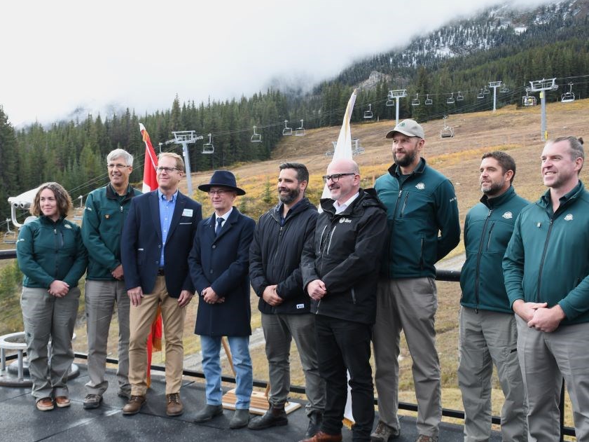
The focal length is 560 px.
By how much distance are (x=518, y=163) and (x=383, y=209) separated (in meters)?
36.2

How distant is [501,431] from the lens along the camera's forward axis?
3801 millimetres

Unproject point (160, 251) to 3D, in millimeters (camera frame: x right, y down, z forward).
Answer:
(-1099, 247, 4604)

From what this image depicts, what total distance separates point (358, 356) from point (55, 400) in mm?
2673

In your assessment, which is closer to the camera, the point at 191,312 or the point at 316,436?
the point at 316,436

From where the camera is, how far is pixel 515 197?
357cm

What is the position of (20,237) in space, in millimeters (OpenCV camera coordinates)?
(-2236, 132, 4583)

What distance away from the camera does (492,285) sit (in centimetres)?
348

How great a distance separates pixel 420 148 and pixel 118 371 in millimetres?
3206

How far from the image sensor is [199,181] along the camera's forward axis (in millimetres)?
61927

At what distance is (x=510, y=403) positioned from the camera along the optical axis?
11.3 ft

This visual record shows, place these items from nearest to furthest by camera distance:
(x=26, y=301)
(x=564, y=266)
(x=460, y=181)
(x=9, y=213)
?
(x=564, y=266), (x=26, y=301), (x=460, y=181), (x=9, y=213)

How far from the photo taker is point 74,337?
4915 mm

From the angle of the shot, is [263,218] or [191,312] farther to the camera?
[191,312]

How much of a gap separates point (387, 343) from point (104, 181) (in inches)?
3141

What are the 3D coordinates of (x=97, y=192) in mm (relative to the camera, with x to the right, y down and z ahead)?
(-1684, -246, 4798)

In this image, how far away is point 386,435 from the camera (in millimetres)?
3853

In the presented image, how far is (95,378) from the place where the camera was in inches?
185

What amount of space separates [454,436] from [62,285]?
3.26 meters

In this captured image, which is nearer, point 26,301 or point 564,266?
point 564,266

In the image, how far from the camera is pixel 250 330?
4.38 meters

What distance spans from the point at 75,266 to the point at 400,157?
286 cm

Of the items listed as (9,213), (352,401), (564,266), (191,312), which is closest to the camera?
(564,266)
